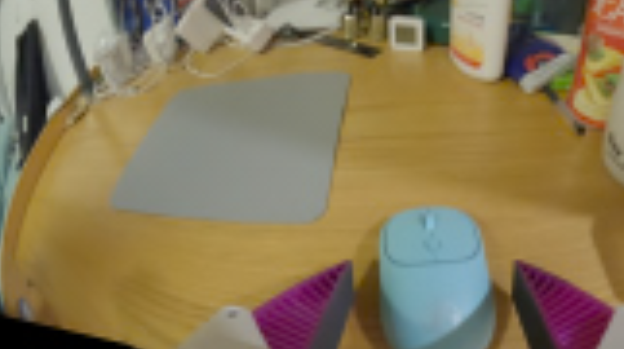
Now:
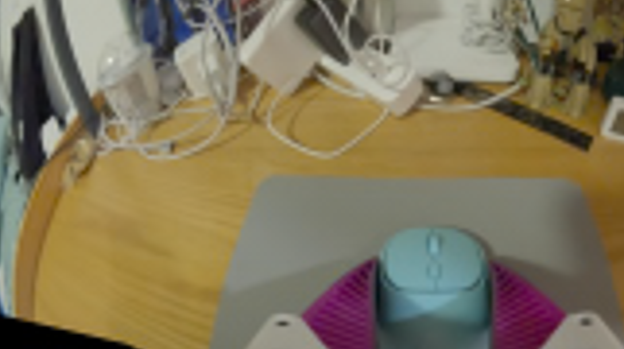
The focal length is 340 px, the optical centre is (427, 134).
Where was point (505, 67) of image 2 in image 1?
[333, 16]
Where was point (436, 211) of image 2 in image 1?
[253, 93]
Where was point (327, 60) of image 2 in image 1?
[227, 28]
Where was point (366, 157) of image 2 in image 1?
[232, 74]
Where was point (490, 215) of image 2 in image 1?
[281, 91]
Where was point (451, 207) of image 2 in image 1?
[262, 90]
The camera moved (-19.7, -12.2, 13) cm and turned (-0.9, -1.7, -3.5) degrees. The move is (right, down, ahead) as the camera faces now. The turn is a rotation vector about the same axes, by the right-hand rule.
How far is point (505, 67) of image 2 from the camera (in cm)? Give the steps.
Same point in image 1: (333, 16)
Lens distortion: too large to triangulate
Depth by eye ~ 35.0 cm
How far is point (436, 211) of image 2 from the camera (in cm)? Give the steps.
Same point in image 1: (253, 93)
Lens distortion: too large to triangulate
Depth by eye ~ 23.9 cm
